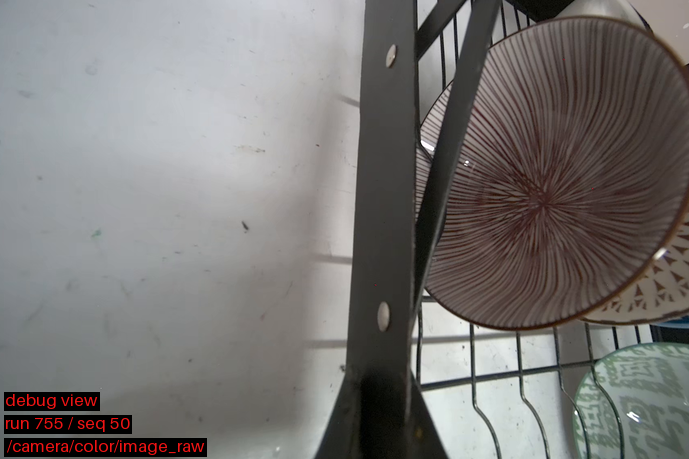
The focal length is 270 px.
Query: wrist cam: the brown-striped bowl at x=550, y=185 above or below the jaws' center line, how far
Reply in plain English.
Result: Moving 4.3 cm up aligns it.
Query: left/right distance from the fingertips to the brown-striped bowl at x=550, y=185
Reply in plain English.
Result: 8.3 cm right, more or less.
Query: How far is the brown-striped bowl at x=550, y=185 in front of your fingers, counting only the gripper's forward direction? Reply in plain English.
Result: That'd be 6.1 cm.
